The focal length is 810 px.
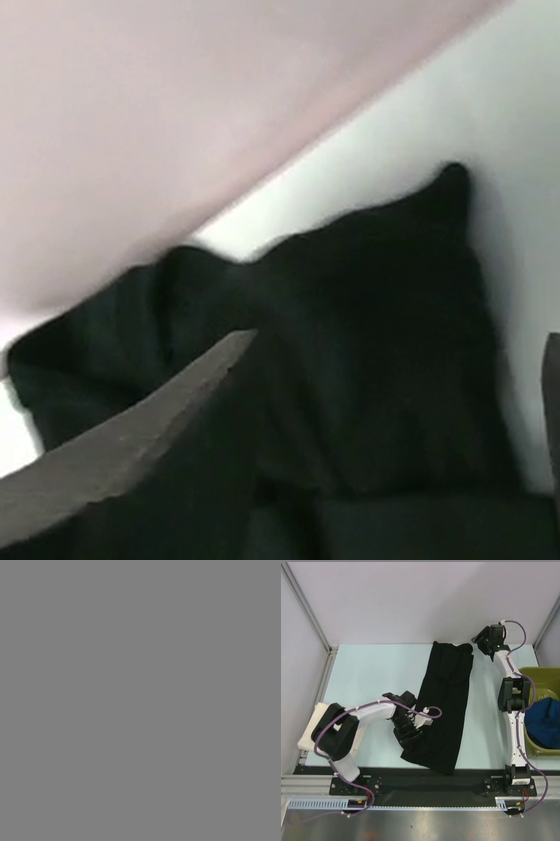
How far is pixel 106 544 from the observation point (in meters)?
0.08

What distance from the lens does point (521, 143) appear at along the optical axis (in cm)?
19.6

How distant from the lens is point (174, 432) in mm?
101

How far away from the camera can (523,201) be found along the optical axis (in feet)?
0.64
